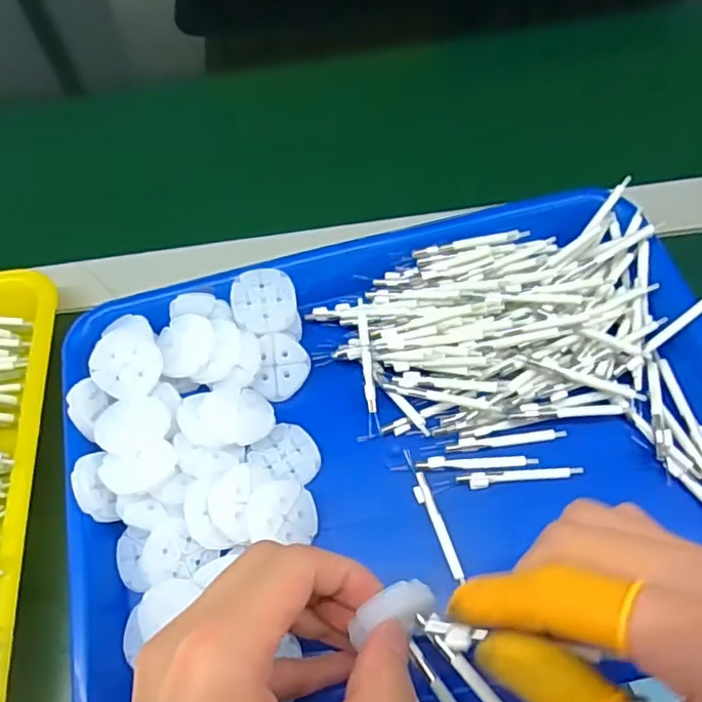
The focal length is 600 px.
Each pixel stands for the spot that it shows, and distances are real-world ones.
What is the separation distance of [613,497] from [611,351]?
3.02 inches

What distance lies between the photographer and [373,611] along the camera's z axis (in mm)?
210

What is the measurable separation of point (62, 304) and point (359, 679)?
0.270 meters

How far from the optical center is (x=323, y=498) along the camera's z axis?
11.65 inches

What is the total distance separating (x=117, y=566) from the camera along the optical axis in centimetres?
27.4

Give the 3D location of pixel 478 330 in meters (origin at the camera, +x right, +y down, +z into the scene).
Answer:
(0.064, -0.009, 0.317)

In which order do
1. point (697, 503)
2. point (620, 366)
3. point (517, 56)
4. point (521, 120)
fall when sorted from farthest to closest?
point (521, 120) → point (517, 56) → point (620, 366) → point (697, 503)

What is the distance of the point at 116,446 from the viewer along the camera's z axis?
285 millimetres

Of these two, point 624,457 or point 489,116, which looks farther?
point 489,116

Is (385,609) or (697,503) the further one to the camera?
(697,503)

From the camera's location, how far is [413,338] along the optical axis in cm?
32.0

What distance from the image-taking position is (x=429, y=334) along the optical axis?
32.0 cm

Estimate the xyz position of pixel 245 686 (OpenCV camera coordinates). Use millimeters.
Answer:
(-30, 95, 160)

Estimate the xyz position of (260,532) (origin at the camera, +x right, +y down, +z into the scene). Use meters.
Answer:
(-0.041, 0.084, 0.267)

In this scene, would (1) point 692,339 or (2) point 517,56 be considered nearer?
(1) point 692,339

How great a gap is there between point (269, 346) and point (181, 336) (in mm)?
47

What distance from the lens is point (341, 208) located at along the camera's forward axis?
0.912 meters

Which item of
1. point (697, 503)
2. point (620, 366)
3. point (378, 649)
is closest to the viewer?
point (378, 649)

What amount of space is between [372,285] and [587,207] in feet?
0.424

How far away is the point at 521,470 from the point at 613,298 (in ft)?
0.363

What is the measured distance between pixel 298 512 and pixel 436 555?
6.8cm

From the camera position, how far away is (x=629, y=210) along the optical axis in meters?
0.358

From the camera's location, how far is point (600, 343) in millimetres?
323
